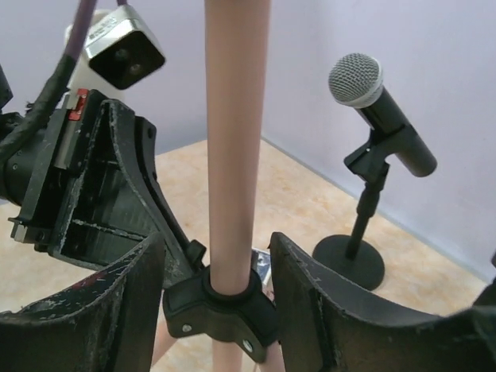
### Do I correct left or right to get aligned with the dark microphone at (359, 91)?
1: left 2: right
2

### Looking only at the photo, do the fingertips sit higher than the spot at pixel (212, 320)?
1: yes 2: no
1

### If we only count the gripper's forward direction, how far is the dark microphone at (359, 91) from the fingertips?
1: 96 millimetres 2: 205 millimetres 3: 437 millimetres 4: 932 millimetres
2

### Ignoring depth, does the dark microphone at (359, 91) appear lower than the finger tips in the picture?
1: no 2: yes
1

